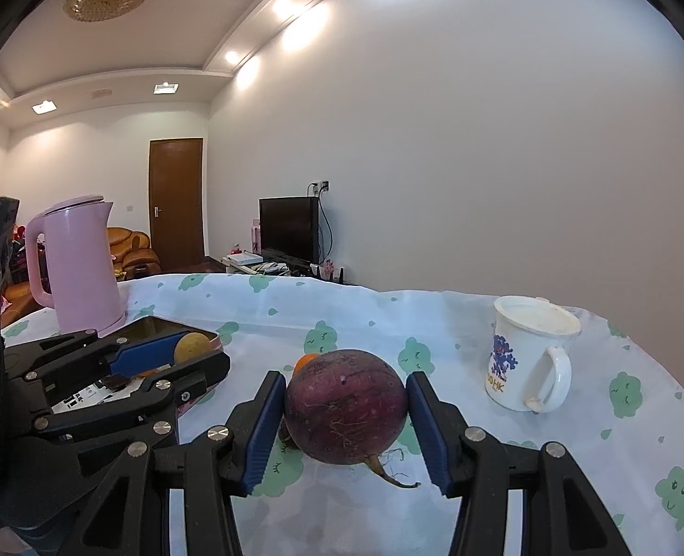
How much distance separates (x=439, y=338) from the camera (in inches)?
13.41

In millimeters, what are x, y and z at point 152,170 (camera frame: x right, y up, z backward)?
(-2815, 1672, -3392)

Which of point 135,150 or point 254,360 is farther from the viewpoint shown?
point 135,150

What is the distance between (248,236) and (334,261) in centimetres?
140.3

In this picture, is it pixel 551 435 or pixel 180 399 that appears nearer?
pixel 180 399

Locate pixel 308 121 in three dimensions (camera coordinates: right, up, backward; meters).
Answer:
(-0.252, 1.181, -1.923)

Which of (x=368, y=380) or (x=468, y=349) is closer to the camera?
(x=368, y=380)

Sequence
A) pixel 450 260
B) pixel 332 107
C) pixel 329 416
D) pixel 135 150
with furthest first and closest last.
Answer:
pixel 135 150 > pixel 332 107 > pixel 450 260 > pixel 329 416

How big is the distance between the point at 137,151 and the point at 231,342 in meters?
4.51

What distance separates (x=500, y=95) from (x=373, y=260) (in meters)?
1.14

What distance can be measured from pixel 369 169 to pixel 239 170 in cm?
194.4

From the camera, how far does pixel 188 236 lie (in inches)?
156.45

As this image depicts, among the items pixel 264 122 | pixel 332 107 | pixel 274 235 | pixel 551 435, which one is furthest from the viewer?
pixel 264 122

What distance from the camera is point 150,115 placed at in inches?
123.38

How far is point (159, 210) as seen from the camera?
3594mm

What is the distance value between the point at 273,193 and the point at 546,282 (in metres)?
2.17

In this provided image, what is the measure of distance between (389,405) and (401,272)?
1454mm

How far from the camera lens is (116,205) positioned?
10.242 feet

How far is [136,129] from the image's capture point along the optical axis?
120.31 inches

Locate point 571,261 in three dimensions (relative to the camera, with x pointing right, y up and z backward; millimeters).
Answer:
(897, 87, -859)

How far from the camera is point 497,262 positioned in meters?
1.11

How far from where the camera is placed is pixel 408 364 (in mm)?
320

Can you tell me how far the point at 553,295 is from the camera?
0.93 m
